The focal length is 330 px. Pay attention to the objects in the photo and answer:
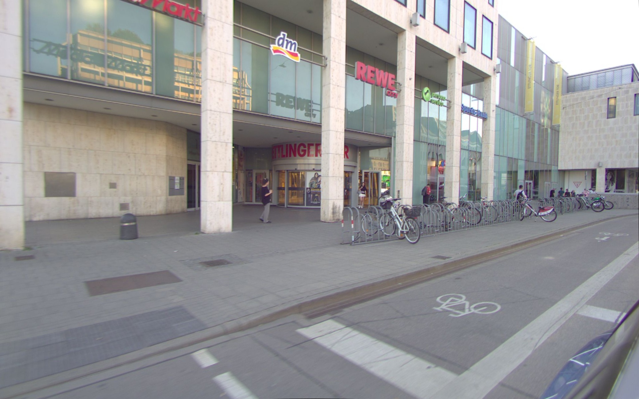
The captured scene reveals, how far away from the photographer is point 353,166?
893 inches

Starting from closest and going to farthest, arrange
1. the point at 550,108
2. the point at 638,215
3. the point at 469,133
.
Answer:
the point at 638,215 → the point at 469,133 → the point at 550,108

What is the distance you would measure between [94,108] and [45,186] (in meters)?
3.34

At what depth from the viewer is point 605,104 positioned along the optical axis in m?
41.3

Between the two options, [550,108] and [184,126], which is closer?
[184,126]

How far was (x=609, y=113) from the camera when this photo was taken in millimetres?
41042

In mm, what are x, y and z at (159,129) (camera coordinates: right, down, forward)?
(-7084, -2912, 15039)

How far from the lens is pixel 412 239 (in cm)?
878

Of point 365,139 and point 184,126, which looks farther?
point 365,139

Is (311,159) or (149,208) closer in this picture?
(149,208)

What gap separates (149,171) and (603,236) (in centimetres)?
1725

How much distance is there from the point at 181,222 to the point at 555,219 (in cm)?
1579

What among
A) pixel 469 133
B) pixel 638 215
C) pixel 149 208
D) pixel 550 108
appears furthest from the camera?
pixel 550 108

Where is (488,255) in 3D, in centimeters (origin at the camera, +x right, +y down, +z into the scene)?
(398, 132, 759)

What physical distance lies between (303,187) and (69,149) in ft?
40.4

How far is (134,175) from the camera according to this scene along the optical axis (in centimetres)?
1438

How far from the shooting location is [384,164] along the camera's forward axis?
22.8m

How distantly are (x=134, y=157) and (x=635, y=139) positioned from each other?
52437mm

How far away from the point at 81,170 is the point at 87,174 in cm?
24

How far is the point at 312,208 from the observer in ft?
63.3

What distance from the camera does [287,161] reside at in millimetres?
21338

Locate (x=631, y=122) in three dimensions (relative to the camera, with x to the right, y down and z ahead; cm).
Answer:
(3783, -844, 3947)

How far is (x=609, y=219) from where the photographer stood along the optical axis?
16077 mm
